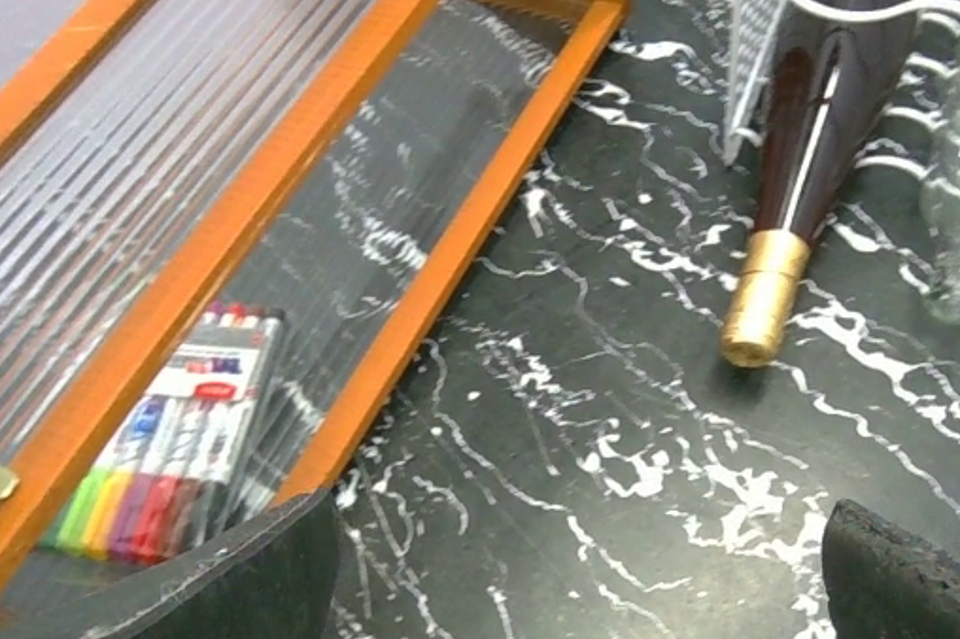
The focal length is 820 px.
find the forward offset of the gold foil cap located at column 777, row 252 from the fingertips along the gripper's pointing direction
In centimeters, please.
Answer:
23.1 cm
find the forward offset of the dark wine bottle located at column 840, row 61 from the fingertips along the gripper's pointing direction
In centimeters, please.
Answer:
32.6 cm
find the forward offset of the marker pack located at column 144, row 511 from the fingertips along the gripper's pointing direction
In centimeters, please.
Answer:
12.8 cm
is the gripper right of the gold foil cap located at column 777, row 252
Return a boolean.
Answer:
False
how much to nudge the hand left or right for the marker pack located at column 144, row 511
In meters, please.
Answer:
Left: 0.205 m
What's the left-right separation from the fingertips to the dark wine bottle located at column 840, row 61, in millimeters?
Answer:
Right: 131 mm
